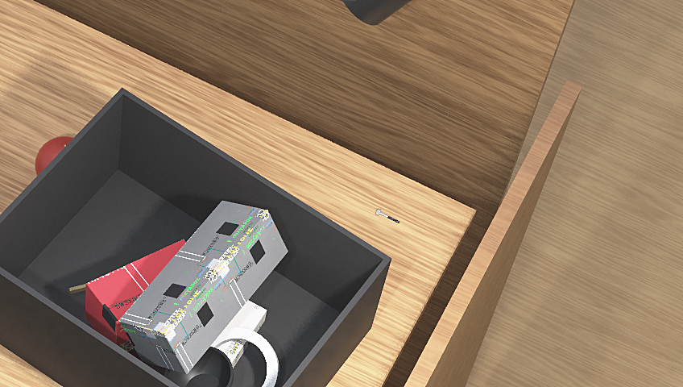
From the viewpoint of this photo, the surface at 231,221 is 2.39 metres away.
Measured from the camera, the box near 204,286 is 2.31 metres away.
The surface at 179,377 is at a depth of 2.41 metres.
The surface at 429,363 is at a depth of 2.15 metres.
